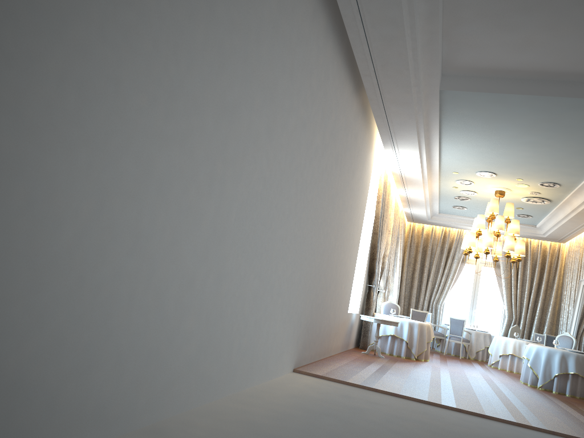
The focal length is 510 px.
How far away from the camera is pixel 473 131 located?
8936mm

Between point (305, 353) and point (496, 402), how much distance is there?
2726 mm

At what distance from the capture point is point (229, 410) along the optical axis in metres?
4.06

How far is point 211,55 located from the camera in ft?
11.2

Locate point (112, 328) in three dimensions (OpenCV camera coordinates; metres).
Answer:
(-0.99, 0.60, 2.79)

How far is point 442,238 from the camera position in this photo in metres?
17.3

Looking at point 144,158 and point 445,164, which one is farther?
point 445,164

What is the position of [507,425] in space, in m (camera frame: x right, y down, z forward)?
(2.43, 2.33, 5.71)

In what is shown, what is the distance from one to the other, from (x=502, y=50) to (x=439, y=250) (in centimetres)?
1125

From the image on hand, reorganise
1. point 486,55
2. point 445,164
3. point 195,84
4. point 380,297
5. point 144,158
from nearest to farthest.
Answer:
point 144,158 < point 195,84 < point 486,55 < point 445,164 < point 380,297

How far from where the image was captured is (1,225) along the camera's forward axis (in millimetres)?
2008

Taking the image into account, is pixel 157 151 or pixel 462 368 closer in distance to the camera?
pixel 157 151

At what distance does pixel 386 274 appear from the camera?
14.0 meters

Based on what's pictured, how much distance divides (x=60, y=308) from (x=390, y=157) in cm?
889

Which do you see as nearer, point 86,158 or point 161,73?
point 86,158

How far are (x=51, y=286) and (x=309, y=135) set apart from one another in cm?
395

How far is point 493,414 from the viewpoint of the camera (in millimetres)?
5977

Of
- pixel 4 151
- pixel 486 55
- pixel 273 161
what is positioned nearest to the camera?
pixel 4 151

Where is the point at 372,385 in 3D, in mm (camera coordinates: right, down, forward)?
(1034, 2131, 6483)

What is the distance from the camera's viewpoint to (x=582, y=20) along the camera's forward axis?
5.71 m

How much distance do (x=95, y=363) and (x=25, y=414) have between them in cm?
46

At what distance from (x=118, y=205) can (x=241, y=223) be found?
5.51 feet

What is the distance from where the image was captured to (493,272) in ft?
75.4
